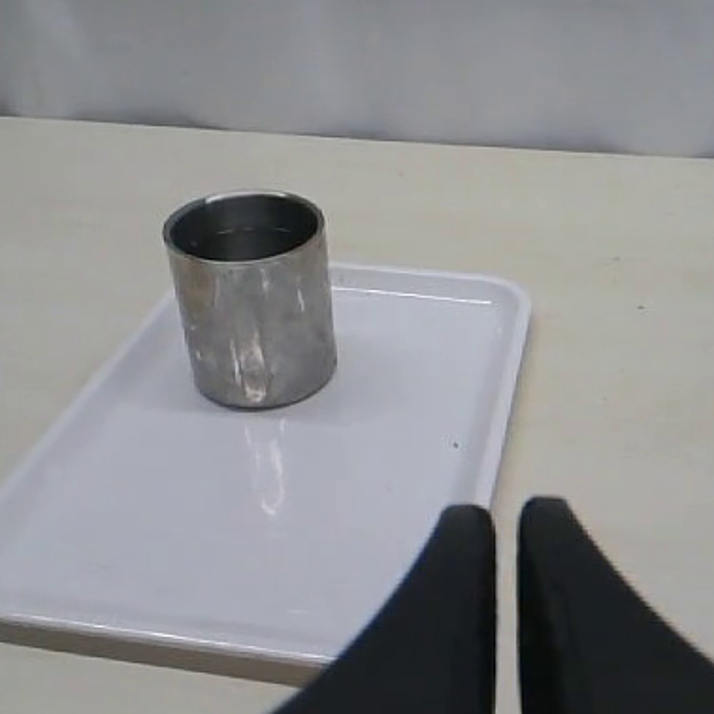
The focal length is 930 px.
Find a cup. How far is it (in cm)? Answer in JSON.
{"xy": [242, 324], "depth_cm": 40.7}
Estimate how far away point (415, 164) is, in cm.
67.2
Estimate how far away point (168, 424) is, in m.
0.422
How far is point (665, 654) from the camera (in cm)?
8.0
